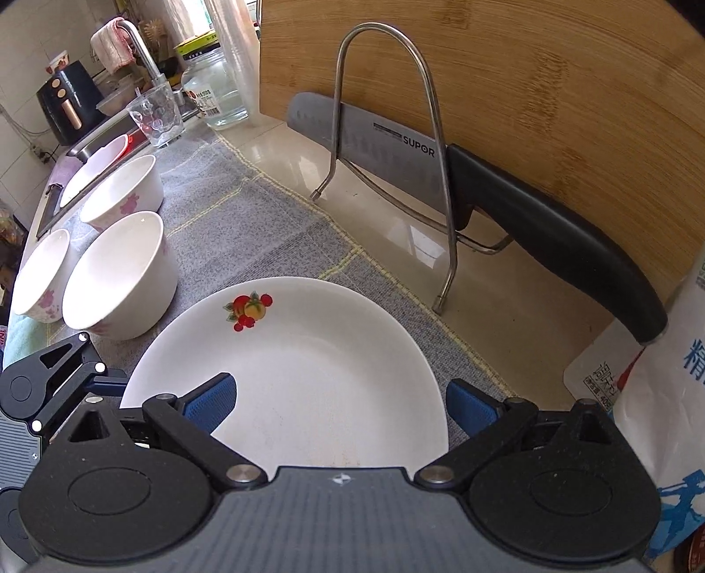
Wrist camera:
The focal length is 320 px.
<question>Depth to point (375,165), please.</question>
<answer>It's 8.0 inches away.</answer>
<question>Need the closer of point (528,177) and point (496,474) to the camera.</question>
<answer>It's point (496,474).</answer>
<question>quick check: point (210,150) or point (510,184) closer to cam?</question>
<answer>Looks like point (510,184).</answer>
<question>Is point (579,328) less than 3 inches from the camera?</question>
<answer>Nope</answer>
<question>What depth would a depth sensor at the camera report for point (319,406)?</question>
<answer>Roughly 6.7 inches.</answer>
